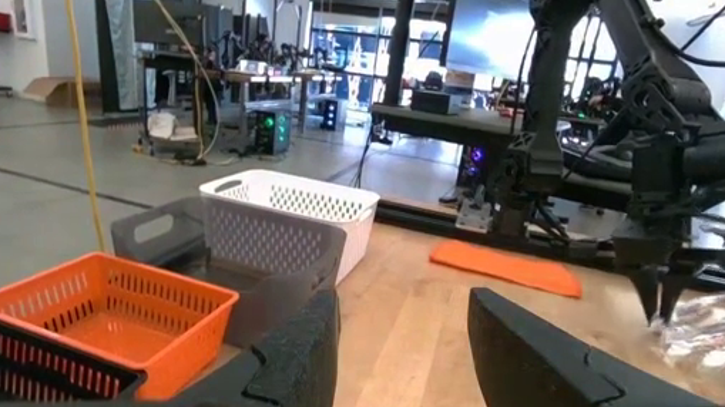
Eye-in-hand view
point (34,214) vs point (252,298) nearer camera	point (252,298)
depth at point (101,19)	18ft
depth reading for point (43,64)	20ft
sensor-to-point (426,292) distance	2ft
